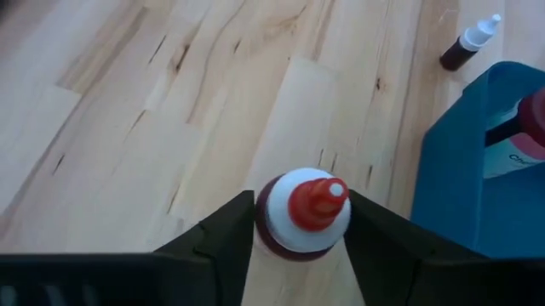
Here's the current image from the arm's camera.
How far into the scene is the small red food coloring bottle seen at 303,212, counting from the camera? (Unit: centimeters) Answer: 7.9 centimeters
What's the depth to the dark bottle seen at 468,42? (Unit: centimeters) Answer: 20.8 centimeters
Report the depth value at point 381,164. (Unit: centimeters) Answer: 20.0 centimeters
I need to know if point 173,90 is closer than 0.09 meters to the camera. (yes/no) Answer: No
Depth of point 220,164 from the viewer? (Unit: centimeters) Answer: 18.9 centimeters
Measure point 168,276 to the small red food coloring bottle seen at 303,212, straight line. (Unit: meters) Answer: 0.047 meters
